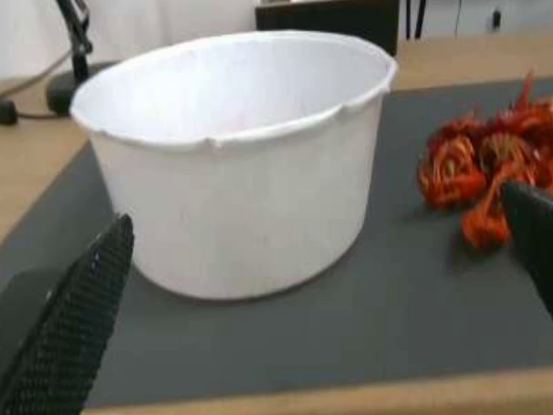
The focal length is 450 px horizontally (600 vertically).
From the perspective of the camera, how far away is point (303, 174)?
0.255 m

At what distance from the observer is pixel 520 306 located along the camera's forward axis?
0.266 m

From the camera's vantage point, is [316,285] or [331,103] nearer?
[316,285]

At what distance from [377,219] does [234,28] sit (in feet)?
1.775

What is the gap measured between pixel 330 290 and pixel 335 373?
0.171 feet

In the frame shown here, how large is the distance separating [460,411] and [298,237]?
0.363ft

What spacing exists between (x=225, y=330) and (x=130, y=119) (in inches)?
7.02

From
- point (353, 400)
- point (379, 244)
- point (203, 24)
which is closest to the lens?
point (353, 400)

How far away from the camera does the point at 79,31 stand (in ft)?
2.169

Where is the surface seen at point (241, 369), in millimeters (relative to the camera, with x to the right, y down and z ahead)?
(-19, 65, 243)

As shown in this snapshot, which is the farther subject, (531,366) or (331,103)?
(331,103)

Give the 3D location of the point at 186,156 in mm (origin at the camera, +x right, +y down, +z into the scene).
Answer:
(-48, -21, 238)

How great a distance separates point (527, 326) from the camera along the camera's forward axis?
25.5 centimetres

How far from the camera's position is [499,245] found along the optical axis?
1.014 feet

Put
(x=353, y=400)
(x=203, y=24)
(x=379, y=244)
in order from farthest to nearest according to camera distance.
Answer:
(x=203, y=24) > (x=379, y=244) > (x=353, y=400)

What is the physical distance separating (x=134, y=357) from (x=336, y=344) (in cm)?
11.3

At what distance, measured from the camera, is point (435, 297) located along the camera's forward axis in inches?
10.75

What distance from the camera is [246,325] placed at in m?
0.264

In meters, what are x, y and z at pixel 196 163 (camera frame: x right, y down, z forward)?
(-0.043, -0.018, 0.240)

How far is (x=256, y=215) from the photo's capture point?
257mm

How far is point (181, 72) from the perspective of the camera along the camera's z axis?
0.419m

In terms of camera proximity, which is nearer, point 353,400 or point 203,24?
point 353,400

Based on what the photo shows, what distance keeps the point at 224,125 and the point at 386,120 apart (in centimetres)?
17.4
